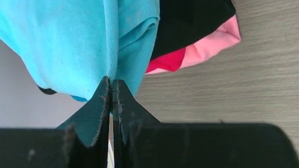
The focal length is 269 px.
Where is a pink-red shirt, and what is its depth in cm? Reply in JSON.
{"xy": [200, 47], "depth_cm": 27.9}
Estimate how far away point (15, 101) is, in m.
0.38
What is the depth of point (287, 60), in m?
0.27
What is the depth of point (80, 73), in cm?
19.6
